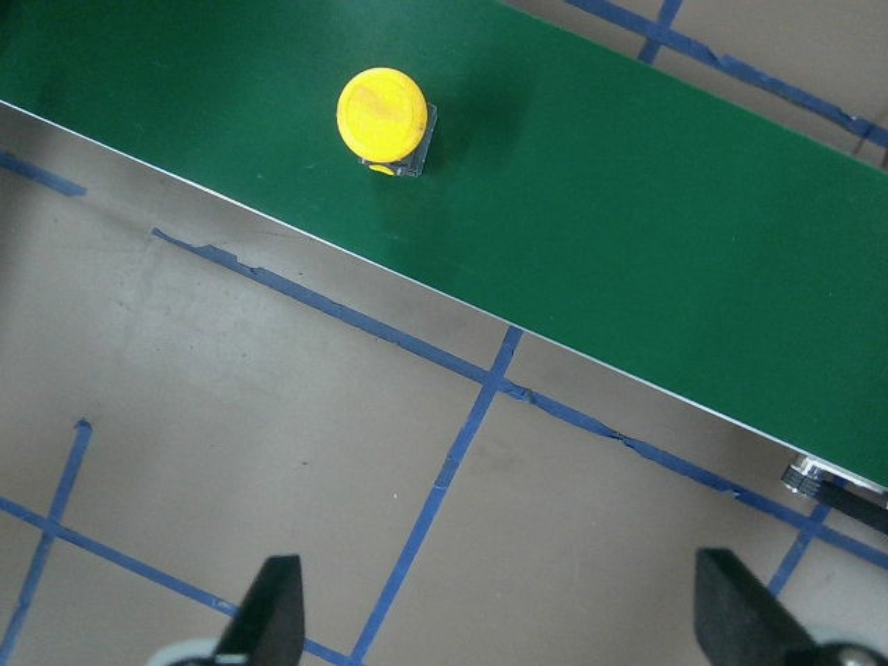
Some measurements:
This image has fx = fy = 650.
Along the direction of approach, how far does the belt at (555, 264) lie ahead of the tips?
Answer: 7.7 inches
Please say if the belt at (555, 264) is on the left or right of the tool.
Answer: right
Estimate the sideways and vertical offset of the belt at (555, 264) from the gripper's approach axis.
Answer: right: 1.8 inches; up: 2.9 inches
